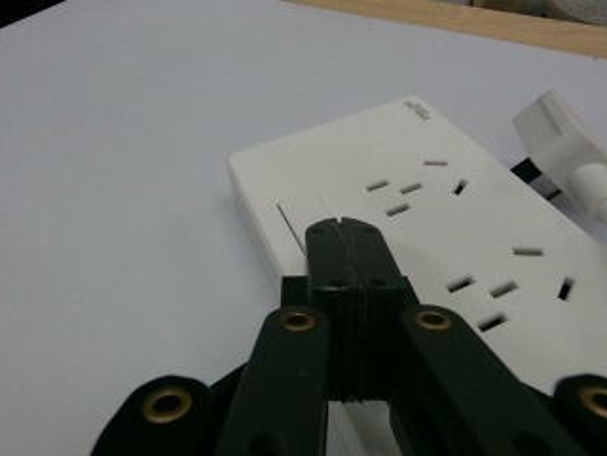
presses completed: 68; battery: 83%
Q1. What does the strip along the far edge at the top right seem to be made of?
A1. It looks like light-coloured wood.

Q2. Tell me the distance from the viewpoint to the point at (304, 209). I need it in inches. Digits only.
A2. 5.3

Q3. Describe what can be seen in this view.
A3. A dark gripper with brass-coloured pivots reaches in from the bottom of the view, its jaws closed together. Beyond it, a white power strip with socket slots lies on a pale surface, with a white plug-like piece at the right. A wooden edge runs along the top right.

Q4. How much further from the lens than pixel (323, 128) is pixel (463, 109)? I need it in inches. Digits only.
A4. 1.6

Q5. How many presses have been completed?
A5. 68 presses

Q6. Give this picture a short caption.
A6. A closed black gripper hovers over a white socket strip on a pale tabletop.

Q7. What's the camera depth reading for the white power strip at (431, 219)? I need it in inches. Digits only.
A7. 5.0

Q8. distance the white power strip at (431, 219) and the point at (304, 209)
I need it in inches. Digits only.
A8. 1.6

